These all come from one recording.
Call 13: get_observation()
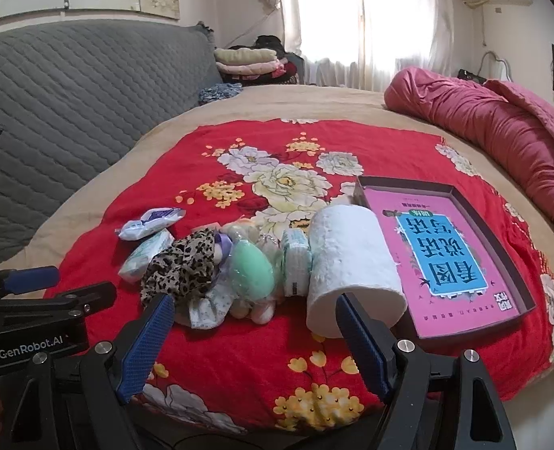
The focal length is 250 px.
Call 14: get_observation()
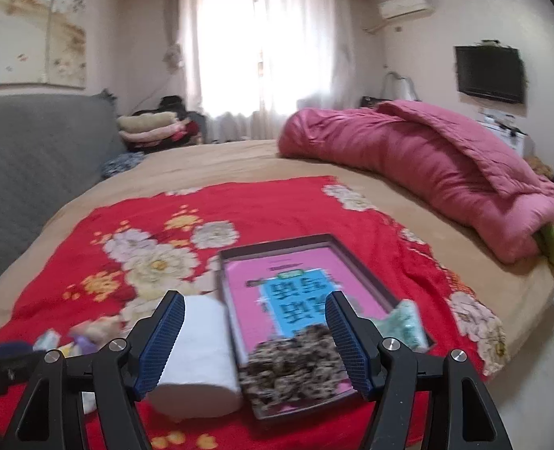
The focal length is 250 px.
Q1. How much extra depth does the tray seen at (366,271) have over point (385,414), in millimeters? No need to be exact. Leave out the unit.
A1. 338

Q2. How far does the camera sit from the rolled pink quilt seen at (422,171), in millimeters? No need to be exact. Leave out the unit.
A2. 680

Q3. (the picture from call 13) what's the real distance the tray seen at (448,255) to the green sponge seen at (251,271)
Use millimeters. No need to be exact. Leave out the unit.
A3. 287

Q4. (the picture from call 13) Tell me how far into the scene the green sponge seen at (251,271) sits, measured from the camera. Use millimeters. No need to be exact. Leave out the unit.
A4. 226

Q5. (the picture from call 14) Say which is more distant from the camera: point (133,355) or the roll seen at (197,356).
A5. roll seen at (197,356)

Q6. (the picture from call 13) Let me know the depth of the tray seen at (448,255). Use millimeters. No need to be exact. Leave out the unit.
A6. 300

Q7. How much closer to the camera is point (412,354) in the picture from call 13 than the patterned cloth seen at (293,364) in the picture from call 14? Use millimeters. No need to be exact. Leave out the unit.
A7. 143

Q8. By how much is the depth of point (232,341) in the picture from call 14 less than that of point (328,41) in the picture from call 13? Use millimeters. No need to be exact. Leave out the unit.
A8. 1908

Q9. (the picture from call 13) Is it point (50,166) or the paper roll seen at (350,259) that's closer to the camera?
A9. paper roll seen at (350,259)

